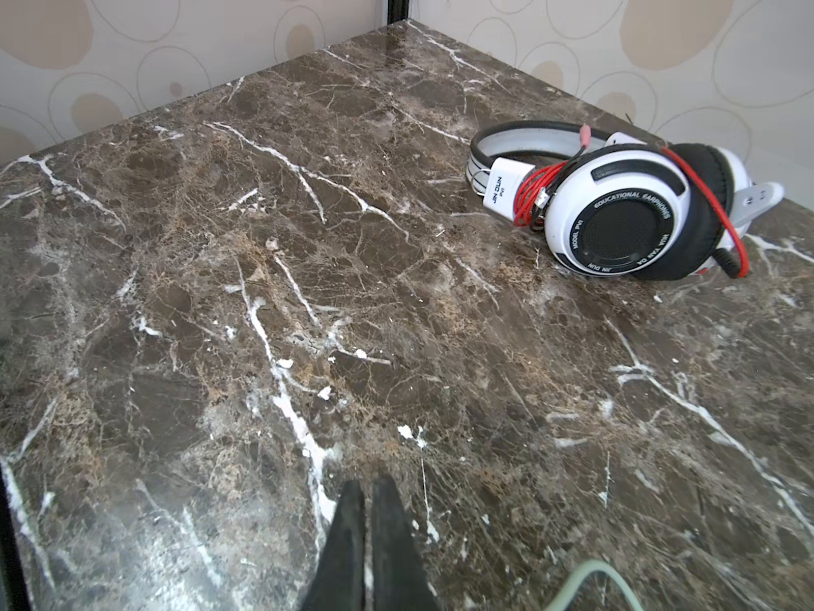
For the fingertips to be even with the earcup at <701, 234>, the arm must advance 175mm.
For the fingertips to be even with the white headphones, the arm must advance 191mm.
Compared with the jaws, the earcup at <701, 234> is off to the right.
